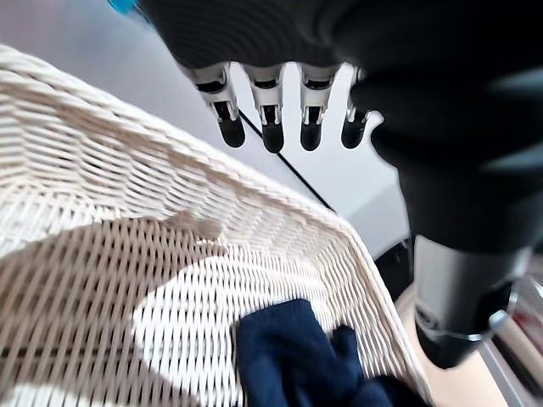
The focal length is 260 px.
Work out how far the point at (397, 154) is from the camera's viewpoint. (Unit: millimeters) 62mm
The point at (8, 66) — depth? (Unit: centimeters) 11.8cm
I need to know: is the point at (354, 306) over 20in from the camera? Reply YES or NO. NO
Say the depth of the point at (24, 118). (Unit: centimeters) 13.6cm
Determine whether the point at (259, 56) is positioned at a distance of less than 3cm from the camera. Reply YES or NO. NO
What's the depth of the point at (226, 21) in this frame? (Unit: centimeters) 6.6cm
